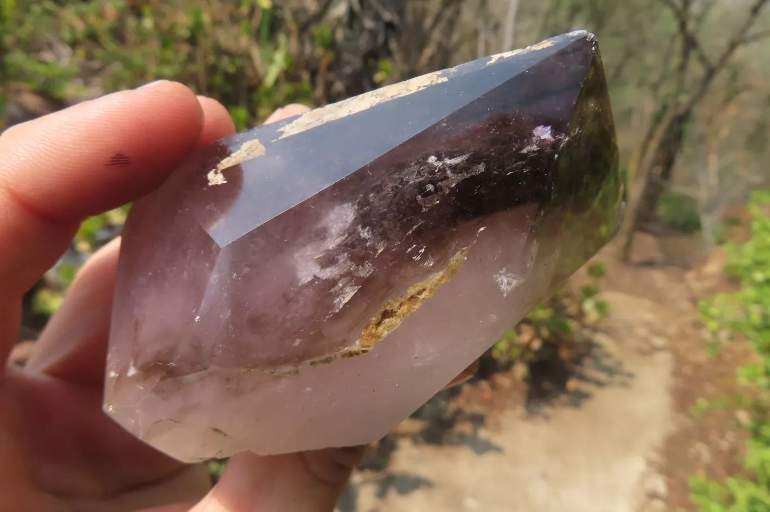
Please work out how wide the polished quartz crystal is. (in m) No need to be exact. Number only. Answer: 0.05
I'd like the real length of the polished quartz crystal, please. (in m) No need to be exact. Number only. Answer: 0.09
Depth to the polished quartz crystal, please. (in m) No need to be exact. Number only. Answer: 0.10
